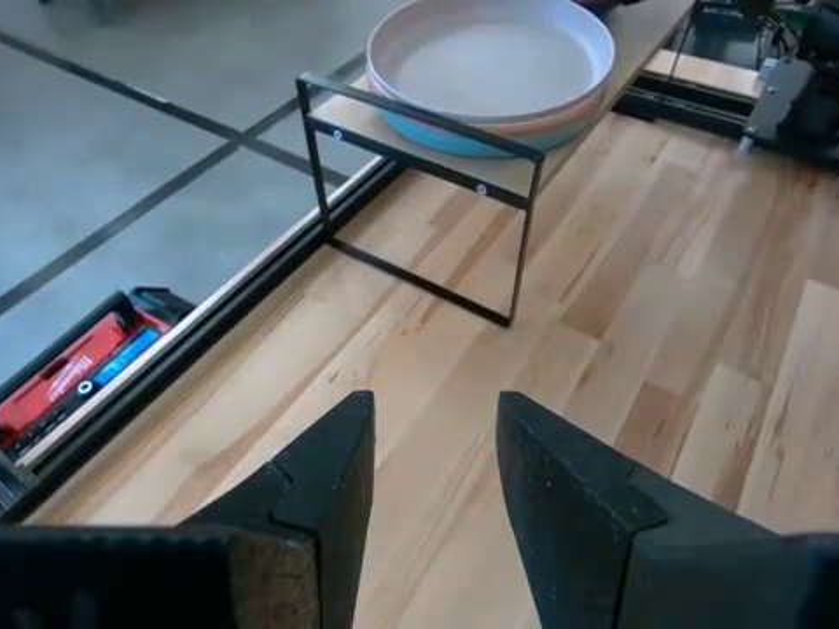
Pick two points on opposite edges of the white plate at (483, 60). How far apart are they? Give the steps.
Real size ≈ 17.9 cm
Edge pixels: (369, 61), (612, 61)
Apparent size = 612 − 369 = 243 px
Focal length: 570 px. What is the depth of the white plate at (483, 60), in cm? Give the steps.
Distance from the camera = focal length × real size ÷ apparent size = 570 × 17.9 ÷ 243 = 42.0 cm
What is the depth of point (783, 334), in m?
0.479
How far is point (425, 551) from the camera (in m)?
0.373
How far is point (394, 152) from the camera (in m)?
0.421
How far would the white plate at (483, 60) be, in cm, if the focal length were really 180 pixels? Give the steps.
Distance from the camera = focal length × real size ÷ apparent size = 180 × 17.9 ÷ 243 = 13.3 cm
